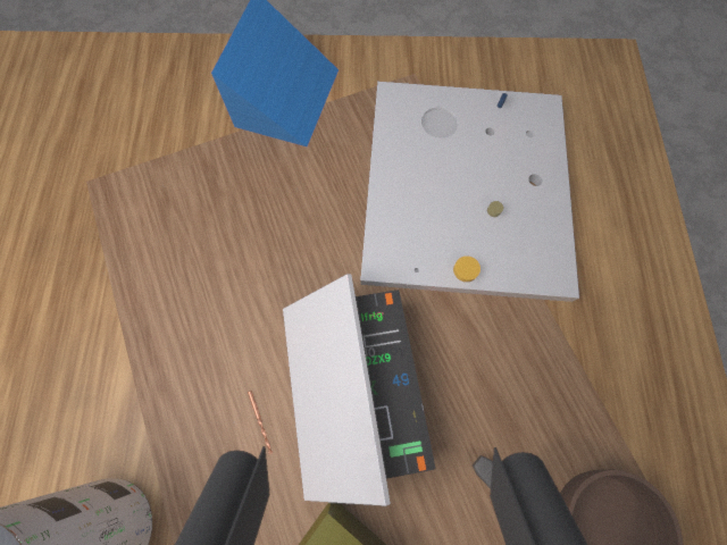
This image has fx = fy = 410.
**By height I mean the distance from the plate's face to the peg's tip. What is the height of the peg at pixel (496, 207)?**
0.7 centimetres.

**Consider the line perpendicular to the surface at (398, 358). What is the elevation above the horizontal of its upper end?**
90°.

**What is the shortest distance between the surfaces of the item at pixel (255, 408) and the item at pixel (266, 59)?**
22.3 centimetres.

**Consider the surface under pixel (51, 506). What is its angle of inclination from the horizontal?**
90°.

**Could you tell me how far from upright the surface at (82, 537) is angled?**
0°.

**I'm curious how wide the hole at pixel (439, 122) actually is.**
3.4 centimetres.

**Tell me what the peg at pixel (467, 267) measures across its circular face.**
2.1 centimetres.

